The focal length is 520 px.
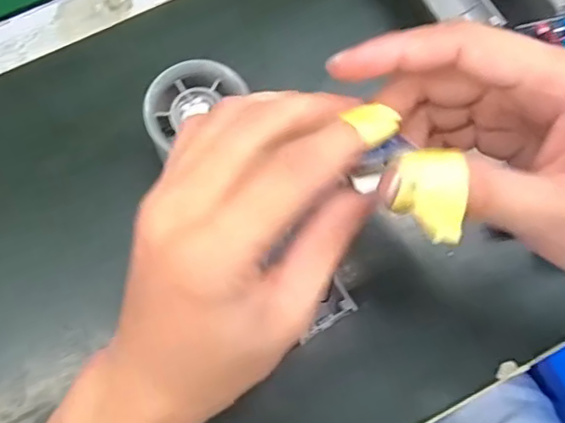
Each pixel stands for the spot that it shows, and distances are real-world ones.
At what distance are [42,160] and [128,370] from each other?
0.610 feet

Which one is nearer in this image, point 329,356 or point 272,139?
point 272,139

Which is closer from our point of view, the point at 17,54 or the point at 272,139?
the point at 272,139

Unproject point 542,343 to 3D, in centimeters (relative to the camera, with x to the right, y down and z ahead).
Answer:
(14.6, 7.3, 33.2)

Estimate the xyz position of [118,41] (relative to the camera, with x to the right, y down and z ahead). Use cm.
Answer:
(-11.2, -11.7, 32.9)

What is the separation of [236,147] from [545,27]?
264mm

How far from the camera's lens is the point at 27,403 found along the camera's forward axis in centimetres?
27.9

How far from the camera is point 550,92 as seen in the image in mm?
177

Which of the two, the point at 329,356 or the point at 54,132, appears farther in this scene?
the point at 329,356

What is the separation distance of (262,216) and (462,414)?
15.54 inches

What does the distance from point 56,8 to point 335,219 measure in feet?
0.877

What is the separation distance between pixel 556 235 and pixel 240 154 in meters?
0.104

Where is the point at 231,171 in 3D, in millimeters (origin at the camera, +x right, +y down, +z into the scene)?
(-17, -13, 164)

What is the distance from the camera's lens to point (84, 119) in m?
0.325

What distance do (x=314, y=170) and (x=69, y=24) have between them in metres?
0.253

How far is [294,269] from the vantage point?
0.610 feet

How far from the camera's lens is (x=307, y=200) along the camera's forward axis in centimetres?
16.5

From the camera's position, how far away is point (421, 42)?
0.179 metres

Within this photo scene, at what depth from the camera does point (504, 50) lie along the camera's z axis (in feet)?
0.575

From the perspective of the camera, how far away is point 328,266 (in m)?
0.187

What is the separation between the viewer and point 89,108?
326mm
